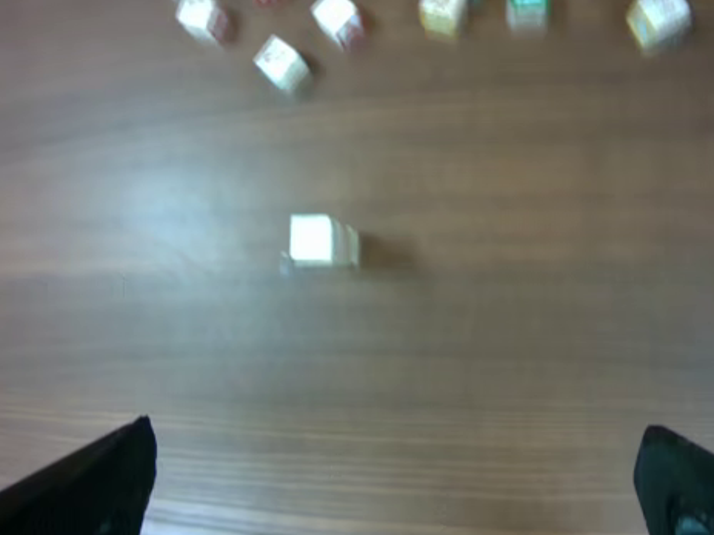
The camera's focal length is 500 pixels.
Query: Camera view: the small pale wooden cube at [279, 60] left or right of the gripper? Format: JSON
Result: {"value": "left"}
